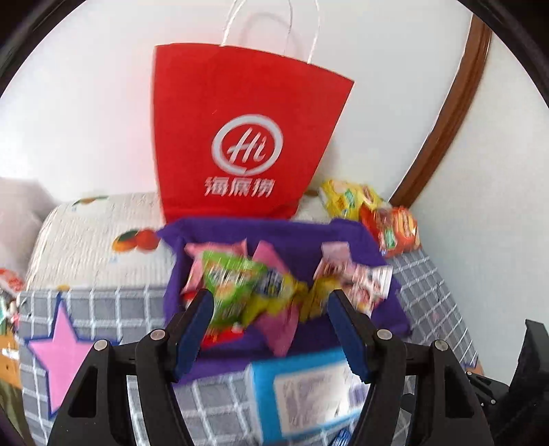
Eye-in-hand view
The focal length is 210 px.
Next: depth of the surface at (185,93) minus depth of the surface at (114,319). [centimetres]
about -3.9 centimeters

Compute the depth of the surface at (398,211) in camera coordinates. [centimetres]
about 41.7 centimeters

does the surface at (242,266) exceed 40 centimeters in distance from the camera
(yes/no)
no

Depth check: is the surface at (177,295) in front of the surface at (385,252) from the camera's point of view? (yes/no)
yes

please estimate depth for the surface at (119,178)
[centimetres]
about 31.3 centimeters

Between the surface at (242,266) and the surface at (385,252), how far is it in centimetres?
about 30.6 centimeters

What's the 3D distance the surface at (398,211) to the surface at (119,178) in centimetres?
about 59.1 centimeters

